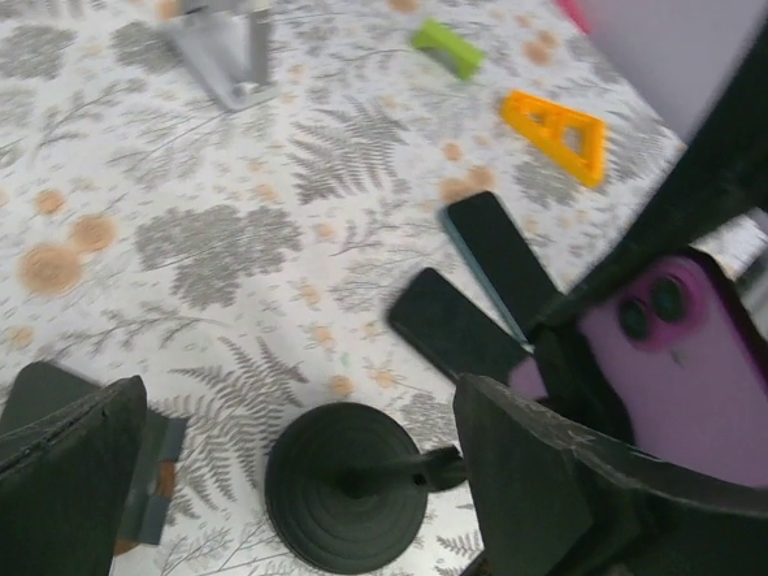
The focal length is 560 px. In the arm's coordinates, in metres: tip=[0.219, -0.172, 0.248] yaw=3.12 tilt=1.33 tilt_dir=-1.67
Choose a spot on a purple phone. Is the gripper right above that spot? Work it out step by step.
Purple phone: pixel (720, 421)
Where the gripper would land: (189, 502)
Error right in the picture ~ 0.123 m
Error up in the picture ~ -0.004 m
Picture right, in the arm's axes = (cos(yaw), sin(yaw)) = (cos(3.12), sin(3.12)) = (-1.000, 0.022)
Picture up, in the arm's axes = (-sin(yaw), cos(yaw)) = (-0.022, -1.000)
Move = error right * picture right + error up * picture up = 0.123 * (-1.000, 0.022) + (-0.004) * (-0.022, -1.000) = (-0.123, 0.007) m
New position = tip + move = (0.219, -0.172) + (-0.123, 0.007) = (0.096, -0.165) m
Length of the move = sqrt((-0.123)**2 + 0.007**2) = 0.123 m
Lined up (within 0.02 m)? 0.123 >= 0.02, so no
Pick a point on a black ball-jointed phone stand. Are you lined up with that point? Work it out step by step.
Black ball-jointed phone stand: pixel (352, 477)
Where the gripper would land: (189, 502)
Error right in the picture ~ 0.104 m
Error up in the picture ~ 0.018 m
Picture right, in the arm's axes = (cos(yaw), sin(yaw)) = (cos(3.12), sin(3.12)) = (-1.000, 0.022)
Picture up, in the arm's axes = (-sin(yaw), cos(yaw)) = (-0.022, -1.000)
Move = error right * picture right + error up * picture up = 0.104 * (-1.000, 0.022) + 0.018 * (-0.022, -1.000) = (-0.104, -0.016) m
New position = tip + move = (0.219, -0.172) + (-0.104, -0.016) = (0.115, -0.188) m
Length of the move = sqrt((-0.104)**2 + (-0.016)**2) = 0.105 m
Lined up (within 0.02 m)? 0.105 >= 0.02, so no
